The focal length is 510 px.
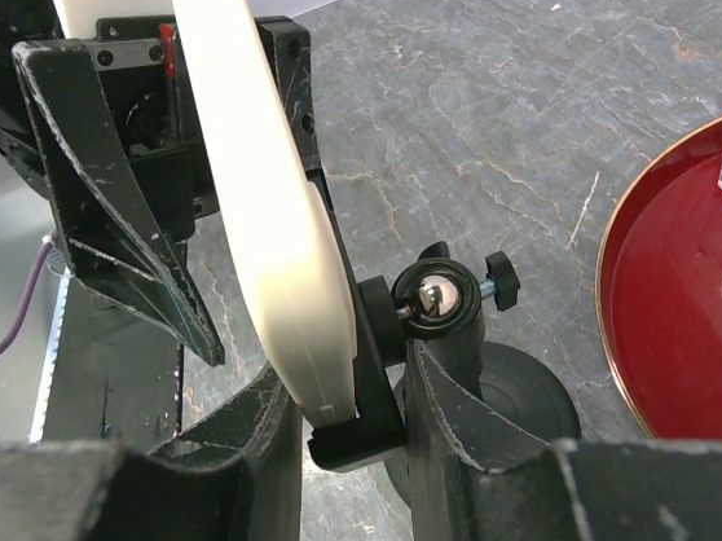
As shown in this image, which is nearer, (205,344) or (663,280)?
(205,344)

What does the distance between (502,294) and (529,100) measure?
12.19 inches

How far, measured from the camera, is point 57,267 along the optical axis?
0.48m

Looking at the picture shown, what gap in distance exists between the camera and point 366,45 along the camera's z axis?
1.700 ft

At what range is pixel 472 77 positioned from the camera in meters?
0.45

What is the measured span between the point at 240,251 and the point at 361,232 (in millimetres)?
315

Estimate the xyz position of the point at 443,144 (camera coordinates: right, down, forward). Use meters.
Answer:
(0.068, -0.104, 0.419)

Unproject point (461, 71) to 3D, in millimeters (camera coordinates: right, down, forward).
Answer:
(90, -179, 458)

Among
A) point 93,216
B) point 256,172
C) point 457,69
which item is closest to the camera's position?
point 256,172

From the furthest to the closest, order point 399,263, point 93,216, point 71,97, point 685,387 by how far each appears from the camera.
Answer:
point 399,263 > point 685,387 > point 93,216 > point 71,97

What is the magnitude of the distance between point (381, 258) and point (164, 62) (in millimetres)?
211

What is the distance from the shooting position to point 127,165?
18.3 cm

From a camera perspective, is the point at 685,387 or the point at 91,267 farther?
the point at 685,387

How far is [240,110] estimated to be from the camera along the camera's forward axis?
0.288 ft

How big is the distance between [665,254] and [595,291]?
6.4 centimetres

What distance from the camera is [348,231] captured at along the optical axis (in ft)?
1.31

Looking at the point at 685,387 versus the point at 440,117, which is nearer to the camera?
the point at 685,387

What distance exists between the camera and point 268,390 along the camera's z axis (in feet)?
0.34

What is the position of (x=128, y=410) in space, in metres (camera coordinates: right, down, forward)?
(-0.171, 0.104, 0.370)

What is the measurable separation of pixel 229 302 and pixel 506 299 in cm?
27.9

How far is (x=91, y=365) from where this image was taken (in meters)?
0.40

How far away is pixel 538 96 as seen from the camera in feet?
1.36

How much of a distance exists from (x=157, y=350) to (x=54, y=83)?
0.26 m
